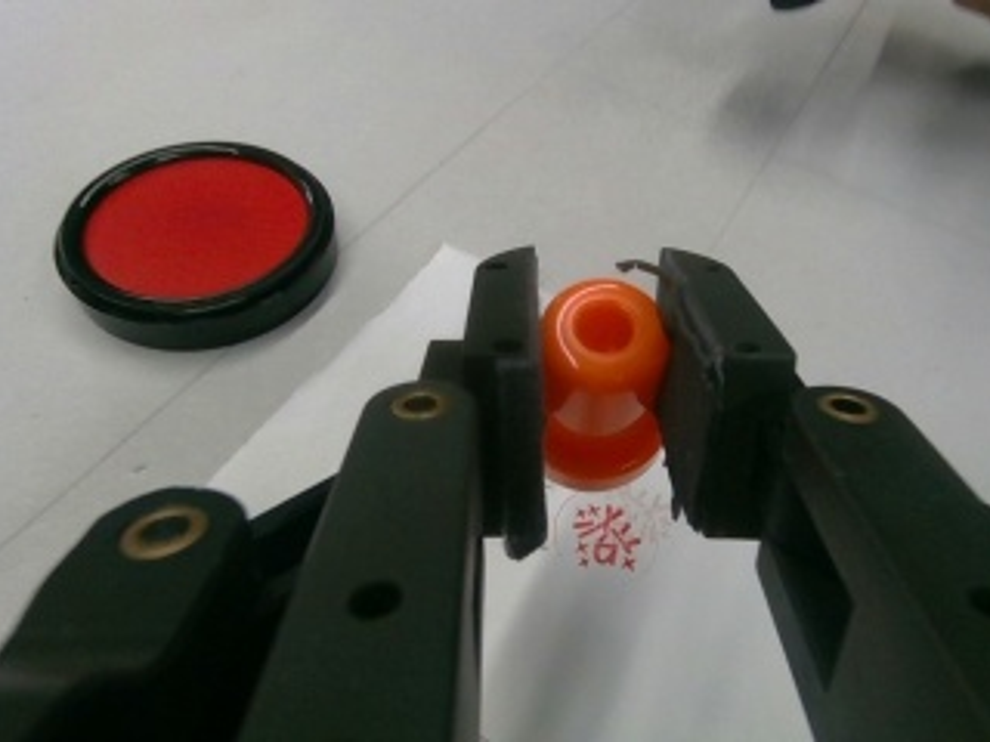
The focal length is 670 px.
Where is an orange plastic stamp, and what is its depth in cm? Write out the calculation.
Location: (601, 329)
Opposite edges: (604, 279), (604, 486)
Span in pixels = 486 - 279 = 207 px
Physical span: about 3.2 cm
Distance = focal length * physical span / span in pixels = 670 * 3.2 / 207 = 10.4 cm
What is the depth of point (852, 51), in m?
0.306
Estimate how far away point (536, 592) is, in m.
0.143
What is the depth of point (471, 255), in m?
0.200
